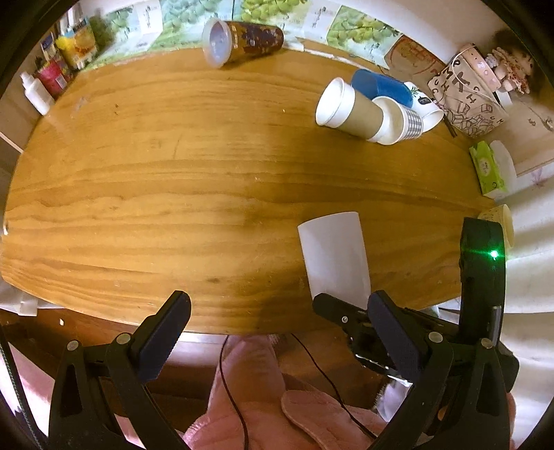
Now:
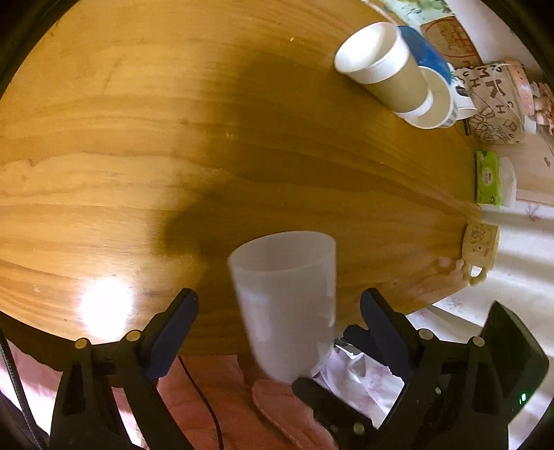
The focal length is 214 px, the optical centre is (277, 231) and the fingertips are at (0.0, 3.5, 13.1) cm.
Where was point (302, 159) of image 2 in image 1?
[308, 187]
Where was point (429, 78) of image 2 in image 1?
[383, 105]
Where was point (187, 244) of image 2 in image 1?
[239, 245]
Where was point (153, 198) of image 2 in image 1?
[214, 217]
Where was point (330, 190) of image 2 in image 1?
[330, 204]
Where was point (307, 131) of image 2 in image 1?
[306, 168]
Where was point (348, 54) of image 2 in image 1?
[322, 110]
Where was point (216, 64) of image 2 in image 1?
[242, 137]
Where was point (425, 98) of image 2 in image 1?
[382, 121]
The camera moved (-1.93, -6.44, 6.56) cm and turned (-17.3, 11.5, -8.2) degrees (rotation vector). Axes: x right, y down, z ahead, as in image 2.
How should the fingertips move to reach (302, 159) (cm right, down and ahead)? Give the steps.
Match in image 1: (308, 187)
Lens distortion: small
With the camera's turn undone = (308, 187) rotated by (17.3, -11.5, 8.2) degrees = (277, 116)
Shift in y = 116 − 159 = -43 px
Pixels from centre = 116 − 231 = -115 px
Depth = (focal length × move down − pixels from centre × move ahead) / shift = (214 × (-6.44) − (-115) × 6.56) / (-43) = (-1378.16 − (-754.4)) / (-43) = -623.76 / (-43) = 14.5 cm
Right of the camera ≈ 1.8 cm
Down from the camera ≈ -5.2 cm
Offset = (right, down, depth) − fingertips = (1.8, -5.2, 14.5) − (0.0, 3.5, 13.1) = (1.8, -8.7, 1.4) cm
Between the fingers? no
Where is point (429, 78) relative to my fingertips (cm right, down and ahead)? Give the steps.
Match in image 1: (383, 105)
Lens distortion: too large to triangulate
Depth ≈ 12.7 cm
Right of the camera ≈ 14.9 cm
Down from the camera ≈ -15.0 cm
Offset = (right, down, depth) − fingertips = (14.9, -15.0, 12.7) − (0.0, 3.5, 13.1) = (14.9, -18.5, -0.4) cm
Between the fingers? no
